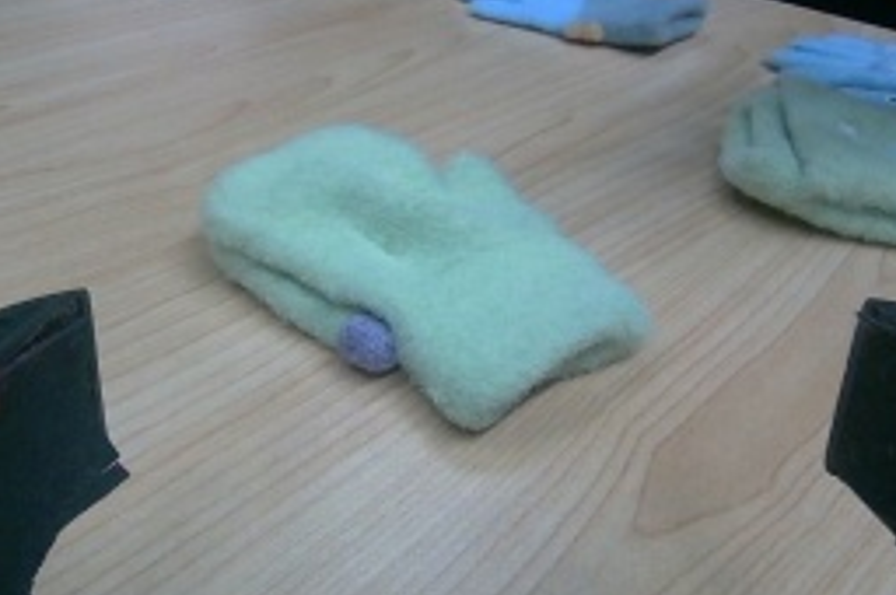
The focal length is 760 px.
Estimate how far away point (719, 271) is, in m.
0.22
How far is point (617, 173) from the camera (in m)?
0.27
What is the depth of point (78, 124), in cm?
29.1
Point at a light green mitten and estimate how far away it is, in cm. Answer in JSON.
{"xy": [425, 271], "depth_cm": 19.0}
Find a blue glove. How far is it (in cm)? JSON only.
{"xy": [887, 64], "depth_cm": 33.3}
